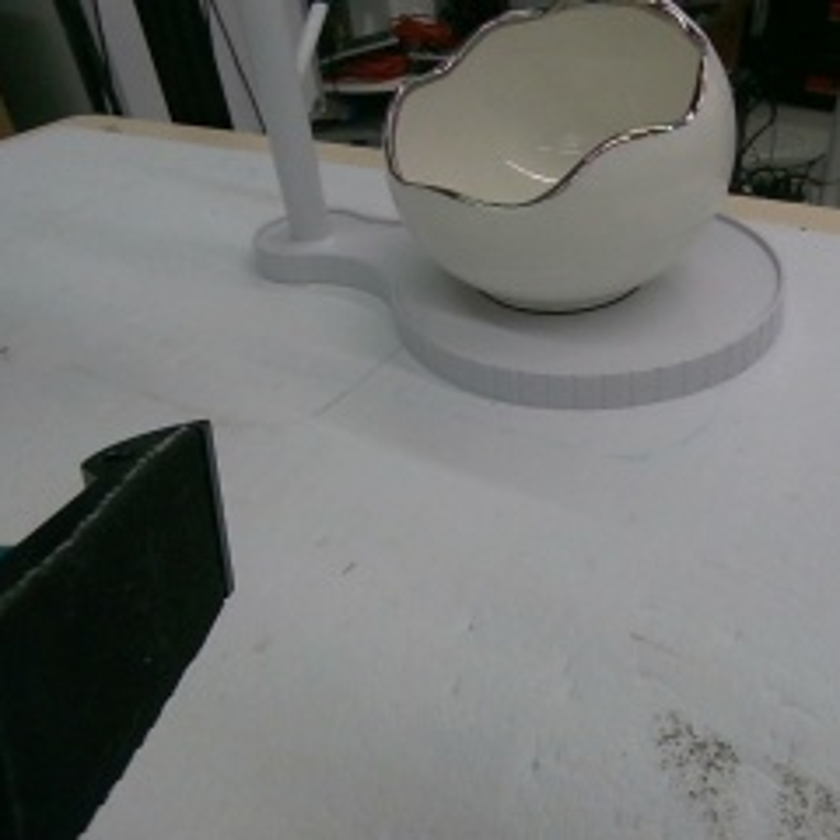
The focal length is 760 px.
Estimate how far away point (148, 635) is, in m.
0.071
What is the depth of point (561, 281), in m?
0.272
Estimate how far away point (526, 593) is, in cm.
21.1
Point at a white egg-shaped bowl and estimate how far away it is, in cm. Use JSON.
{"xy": [561, 134], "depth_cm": 32.9}
